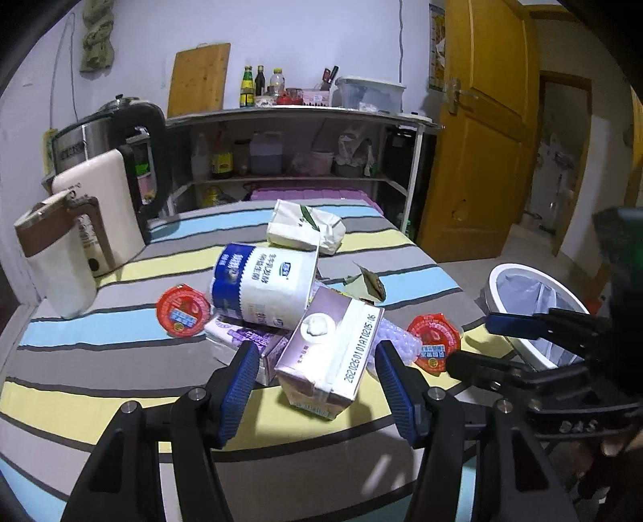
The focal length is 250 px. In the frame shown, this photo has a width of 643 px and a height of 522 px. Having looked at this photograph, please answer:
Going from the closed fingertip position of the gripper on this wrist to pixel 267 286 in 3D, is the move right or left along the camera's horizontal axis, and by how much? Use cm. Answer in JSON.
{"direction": "left", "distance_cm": 2.8}

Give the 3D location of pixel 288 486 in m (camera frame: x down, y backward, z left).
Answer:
(0.120, -0.105, 0.018)

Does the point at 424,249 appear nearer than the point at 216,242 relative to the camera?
No

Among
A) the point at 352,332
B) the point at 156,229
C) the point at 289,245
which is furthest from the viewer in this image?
the point at 156,229

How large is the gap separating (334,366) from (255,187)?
1223mm

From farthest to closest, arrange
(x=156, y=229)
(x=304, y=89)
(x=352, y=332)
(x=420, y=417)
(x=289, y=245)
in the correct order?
(x=304, y=89), (x=156, y=229), (x=289, y=245), (x=352, y=332), (x=420, y=417)

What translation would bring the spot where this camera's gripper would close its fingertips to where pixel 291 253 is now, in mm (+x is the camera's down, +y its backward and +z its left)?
(-51, -18, 16)

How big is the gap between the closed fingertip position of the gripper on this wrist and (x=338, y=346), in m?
0.03

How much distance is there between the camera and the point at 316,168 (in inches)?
43.23

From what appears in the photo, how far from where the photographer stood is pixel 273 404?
0.15m

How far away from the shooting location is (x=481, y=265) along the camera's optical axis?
1312 mm

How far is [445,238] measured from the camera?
1.18 meters

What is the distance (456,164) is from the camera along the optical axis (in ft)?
3.05

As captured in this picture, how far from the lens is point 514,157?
37.53 inches

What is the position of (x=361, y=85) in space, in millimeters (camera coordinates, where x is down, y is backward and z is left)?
(-879, -848, -190)

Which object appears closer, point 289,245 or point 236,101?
point 289,245

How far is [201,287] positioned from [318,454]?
0.656 feet

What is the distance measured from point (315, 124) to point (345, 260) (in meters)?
1.15

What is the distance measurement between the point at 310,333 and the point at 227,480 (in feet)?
0.35

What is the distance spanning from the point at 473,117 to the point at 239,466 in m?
1.34

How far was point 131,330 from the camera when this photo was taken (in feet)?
0.61

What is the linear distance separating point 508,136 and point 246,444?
1575 millimetres

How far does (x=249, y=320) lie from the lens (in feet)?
0.49

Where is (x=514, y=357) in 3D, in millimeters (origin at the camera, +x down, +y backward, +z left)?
(77, -179, -193)

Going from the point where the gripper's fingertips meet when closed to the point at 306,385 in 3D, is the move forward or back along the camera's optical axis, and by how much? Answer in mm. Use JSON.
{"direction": "back", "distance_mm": 30}

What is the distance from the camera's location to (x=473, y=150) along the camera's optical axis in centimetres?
89.7

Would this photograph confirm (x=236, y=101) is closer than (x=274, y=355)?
No
